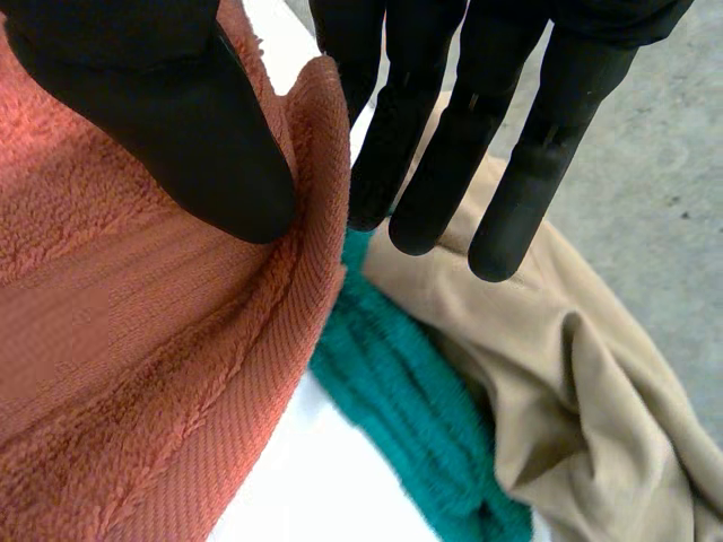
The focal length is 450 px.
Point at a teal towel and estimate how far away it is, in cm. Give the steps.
Position in the image: (407, 407)
Edge pixels: (365, 433), (457, 373)
Size in the image = √((457 - 365)² + (433 - 373)²) = 110 px
True size ≈ 5.3 cm
Depth = focal length × true size / size in the image = 450 × 5.3 / 110 = 21.7 cm
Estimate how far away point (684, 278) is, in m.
0.536
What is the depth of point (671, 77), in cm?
46.9
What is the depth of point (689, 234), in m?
0.517
